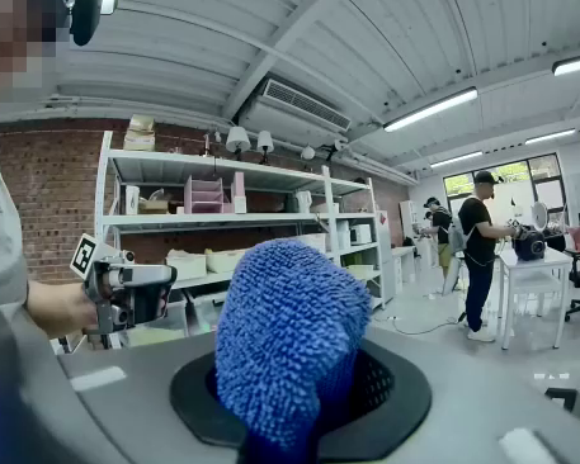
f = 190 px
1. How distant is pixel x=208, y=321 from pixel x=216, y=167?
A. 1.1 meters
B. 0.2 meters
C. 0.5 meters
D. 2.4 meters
A
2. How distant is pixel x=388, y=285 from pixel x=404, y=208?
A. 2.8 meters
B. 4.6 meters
A
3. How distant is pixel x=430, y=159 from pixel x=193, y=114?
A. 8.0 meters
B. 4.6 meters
B
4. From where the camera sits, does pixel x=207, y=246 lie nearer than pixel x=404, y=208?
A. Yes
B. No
A
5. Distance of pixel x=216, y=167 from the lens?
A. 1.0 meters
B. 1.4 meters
B
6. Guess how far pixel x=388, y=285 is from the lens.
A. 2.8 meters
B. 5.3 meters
A
